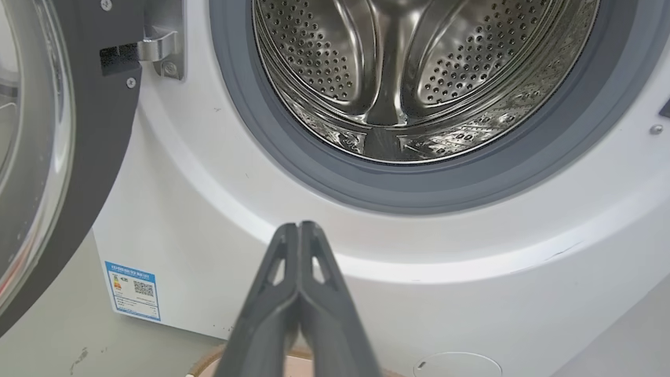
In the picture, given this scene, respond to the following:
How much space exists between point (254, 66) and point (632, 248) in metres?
0.392

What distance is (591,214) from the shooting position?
0.380 meters

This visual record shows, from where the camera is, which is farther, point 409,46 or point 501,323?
point 409,46

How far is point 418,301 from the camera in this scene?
453mm

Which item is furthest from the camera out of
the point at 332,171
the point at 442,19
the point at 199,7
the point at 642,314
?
the point at 642,314

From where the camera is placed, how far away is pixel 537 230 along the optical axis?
40.2cm

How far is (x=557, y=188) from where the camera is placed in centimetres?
37.5

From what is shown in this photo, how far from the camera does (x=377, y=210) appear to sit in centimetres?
41.2

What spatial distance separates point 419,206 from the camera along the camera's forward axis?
1.311ft

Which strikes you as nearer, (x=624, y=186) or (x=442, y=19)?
(x=624, y=186)

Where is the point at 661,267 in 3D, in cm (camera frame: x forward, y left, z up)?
(38.9, -31.9, -7.7)

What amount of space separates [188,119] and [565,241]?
1.268 feet

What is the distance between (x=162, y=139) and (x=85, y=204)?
0.331 feet

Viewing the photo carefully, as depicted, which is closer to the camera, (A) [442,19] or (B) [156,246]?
(B) [156,246]

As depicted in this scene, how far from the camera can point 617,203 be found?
369 mm

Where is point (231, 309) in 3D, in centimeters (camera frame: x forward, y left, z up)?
(50.6, 14.0, -16.3)

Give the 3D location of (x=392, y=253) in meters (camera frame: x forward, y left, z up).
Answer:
(0.439, -0.063, -0.073)

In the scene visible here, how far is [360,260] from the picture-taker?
0.447 metres

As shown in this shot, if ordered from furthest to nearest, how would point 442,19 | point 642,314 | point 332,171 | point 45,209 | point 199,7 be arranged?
point 642,314, point 442,19, point 332,171, point 199,7, point 45,209

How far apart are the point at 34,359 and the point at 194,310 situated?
0.235 meters

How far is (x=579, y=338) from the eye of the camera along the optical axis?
463mm

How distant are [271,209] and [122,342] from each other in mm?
341

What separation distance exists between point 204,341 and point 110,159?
1.226 ft
